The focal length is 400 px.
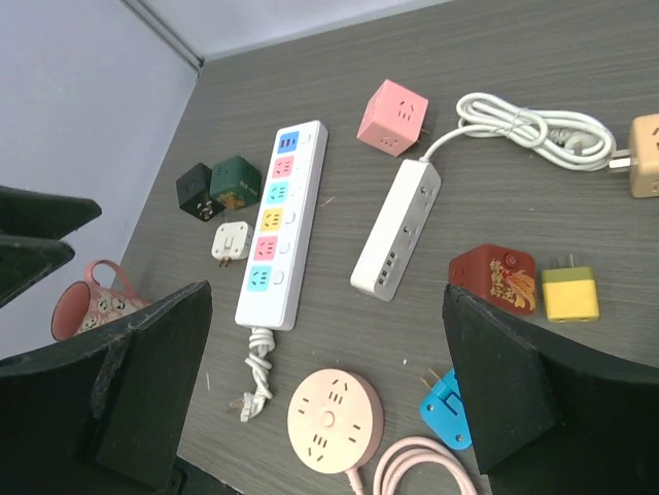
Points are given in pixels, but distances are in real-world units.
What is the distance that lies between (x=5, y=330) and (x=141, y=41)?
1.966 ft

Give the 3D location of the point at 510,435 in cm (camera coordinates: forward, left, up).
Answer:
(9.3, -4.2, -4.4)

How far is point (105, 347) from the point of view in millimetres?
85

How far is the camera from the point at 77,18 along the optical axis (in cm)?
71.6

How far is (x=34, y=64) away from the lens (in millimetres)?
671

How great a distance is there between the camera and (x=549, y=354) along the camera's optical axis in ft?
0.274

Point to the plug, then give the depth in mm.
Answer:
(619,159), 370 mm

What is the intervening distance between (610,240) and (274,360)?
15.23 inches

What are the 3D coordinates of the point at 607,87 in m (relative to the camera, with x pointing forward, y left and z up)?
(0.423, -0.293, 0.169)

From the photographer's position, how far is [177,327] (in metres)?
0.120

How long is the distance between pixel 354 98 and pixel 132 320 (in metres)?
0.561

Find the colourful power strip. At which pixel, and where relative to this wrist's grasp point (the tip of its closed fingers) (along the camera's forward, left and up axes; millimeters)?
(279, 221), offset (397, 67, 53)

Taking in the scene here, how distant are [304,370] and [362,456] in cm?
12.5

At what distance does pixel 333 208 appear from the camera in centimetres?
54.7

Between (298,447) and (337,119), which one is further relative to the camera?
(337,119)

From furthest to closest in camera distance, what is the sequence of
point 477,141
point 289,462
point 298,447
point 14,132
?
point 14,132 > point 477,141 > point 289,462 > point 298,447

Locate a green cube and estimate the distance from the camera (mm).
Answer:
[234,180], 590 mm

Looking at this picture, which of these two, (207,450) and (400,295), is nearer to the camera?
(400,295)

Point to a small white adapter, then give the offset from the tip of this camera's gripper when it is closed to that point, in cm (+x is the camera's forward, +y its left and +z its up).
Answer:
(231, 242), offset (44.9, 14.5, 2.4)

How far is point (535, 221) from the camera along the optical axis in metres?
0.410

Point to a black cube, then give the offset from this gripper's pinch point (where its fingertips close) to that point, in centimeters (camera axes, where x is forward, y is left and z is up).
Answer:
[196,191], offset (46.5, 20.3, 10.3)

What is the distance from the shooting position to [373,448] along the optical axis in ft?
1.304
